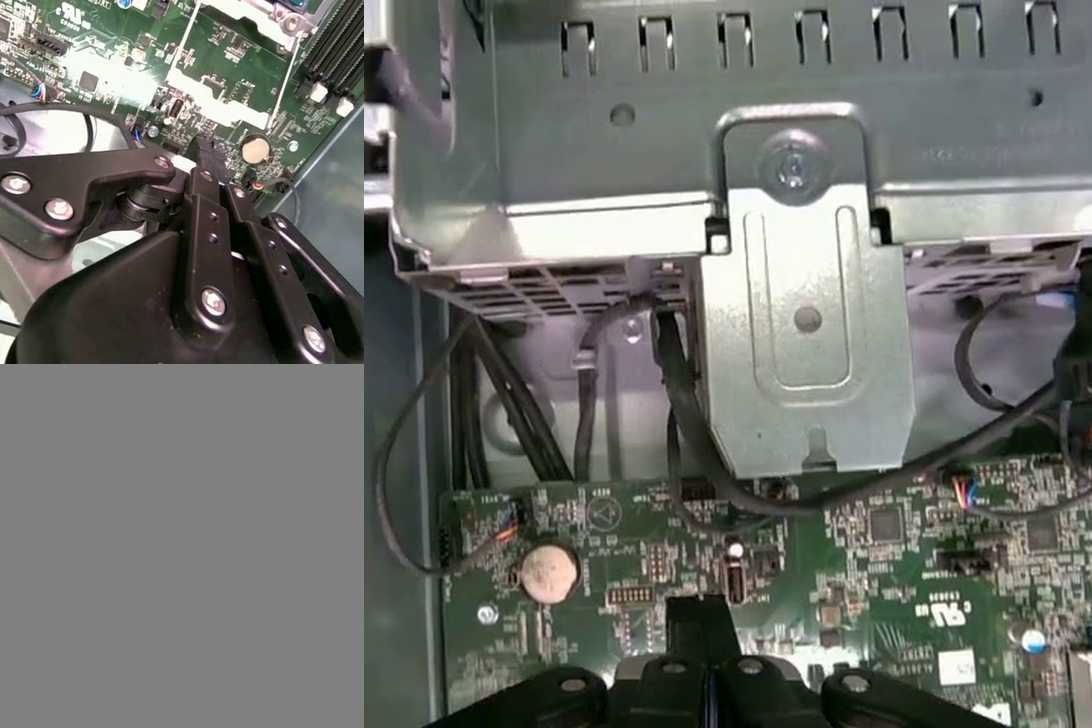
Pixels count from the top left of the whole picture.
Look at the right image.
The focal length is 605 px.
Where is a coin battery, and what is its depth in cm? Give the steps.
Location: (546, 570)
Endpoints: (531, 598), (564, 549)
Apparent span = sqrt((564 - 531)^2 + (598 - 549)^2) = 59 px
Actual span ≈ 2.1 cm
Distance = focal length * actual span / apparent span = 605 * 2.1 / 59 = 21.5 cm
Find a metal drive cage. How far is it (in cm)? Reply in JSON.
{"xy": [804, 303], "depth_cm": 14.1}
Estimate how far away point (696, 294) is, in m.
0.15
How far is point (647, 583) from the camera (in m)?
0.22
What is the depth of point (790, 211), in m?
0.14
